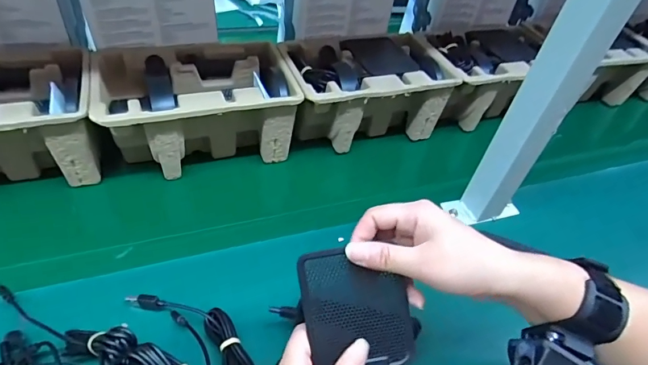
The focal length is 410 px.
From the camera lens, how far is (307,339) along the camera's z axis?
0.308 metres

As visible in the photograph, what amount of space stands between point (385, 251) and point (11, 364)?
1.023 feet

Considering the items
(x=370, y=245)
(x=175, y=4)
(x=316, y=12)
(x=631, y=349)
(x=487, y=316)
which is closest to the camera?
(x=370, y=245)

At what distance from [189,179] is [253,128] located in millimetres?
118

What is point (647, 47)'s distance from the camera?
734 millimetres

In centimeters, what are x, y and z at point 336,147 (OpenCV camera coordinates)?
(1.8, -4.9, 57.6)

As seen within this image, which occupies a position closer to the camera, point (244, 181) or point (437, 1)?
point (244, 181)

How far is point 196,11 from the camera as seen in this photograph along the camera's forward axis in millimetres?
512

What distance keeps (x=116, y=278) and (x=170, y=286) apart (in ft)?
0.184

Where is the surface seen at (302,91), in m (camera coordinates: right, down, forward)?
(-0.026, -0.108, 0.489)

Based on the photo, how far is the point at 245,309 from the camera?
475 mm

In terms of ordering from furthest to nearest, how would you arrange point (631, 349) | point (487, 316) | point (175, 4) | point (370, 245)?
1. point (175, 4)
2. point (487, 316)
3. point (631, 349)
4. point (370, 245)

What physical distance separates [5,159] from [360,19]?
48.2 cm

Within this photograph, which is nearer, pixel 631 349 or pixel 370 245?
pixel 370 245

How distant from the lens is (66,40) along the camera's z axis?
0.508m

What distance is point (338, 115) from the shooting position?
1.726ft

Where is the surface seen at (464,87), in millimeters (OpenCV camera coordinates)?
(197, -134, 575)

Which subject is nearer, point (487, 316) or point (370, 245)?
point (370, 245)

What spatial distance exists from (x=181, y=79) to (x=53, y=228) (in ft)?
0.815

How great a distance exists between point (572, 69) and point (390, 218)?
0.221 m

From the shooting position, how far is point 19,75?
1.515 feet

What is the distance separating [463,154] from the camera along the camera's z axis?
26.92 inches

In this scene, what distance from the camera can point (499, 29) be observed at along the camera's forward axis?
0.702m
